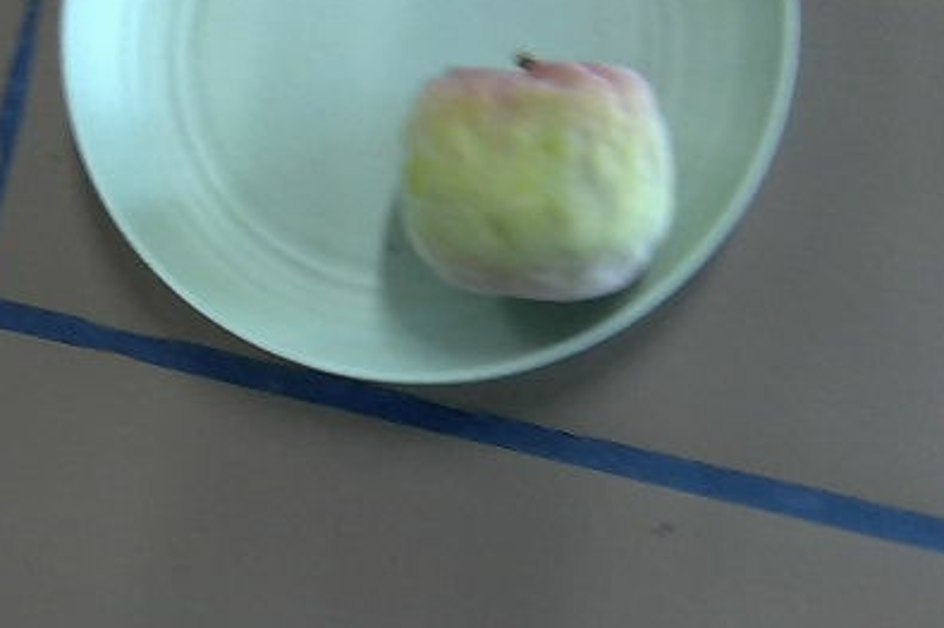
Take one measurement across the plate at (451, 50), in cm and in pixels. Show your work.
Physical span ~ 22.9 cm
Edges: (63, 50), (794, 50)
Span in pixels = 794 - 63 = 731 px
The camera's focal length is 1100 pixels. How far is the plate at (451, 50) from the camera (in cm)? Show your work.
Distance = focal length * physical span / span in pixels = 1100 * 22.9 / 731 = 34.5 cm
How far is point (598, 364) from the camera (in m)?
0.353
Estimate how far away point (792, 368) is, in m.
0.344
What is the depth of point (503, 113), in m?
0.293
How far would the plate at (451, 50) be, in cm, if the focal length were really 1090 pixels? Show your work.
Distance = focal length * physical span / span in pixels = 1090 * 22.9 / 731 = 34.1 cm
